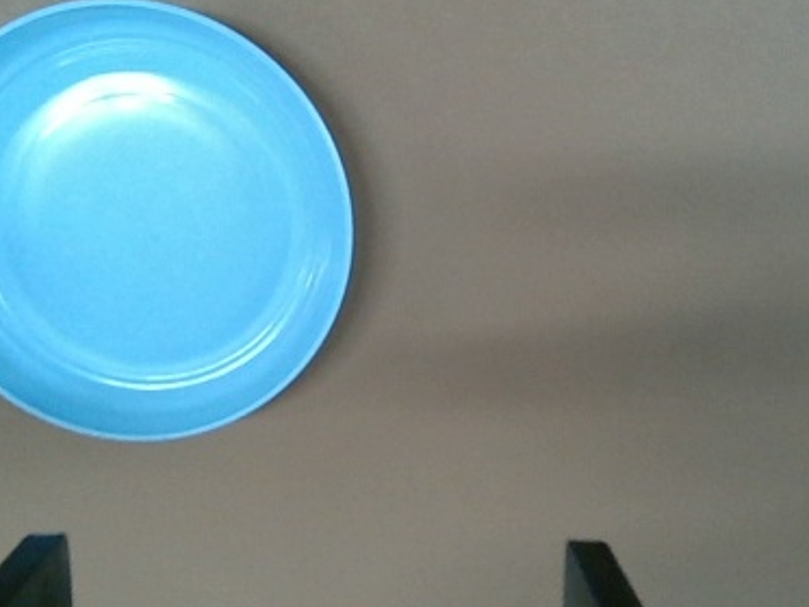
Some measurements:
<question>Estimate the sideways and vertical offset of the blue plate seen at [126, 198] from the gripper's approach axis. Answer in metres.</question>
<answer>0.104 metres to the left; 0.059 metres up</answer>
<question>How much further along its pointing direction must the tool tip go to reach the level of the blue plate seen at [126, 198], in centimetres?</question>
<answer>about 23.3 centimetres</answer>
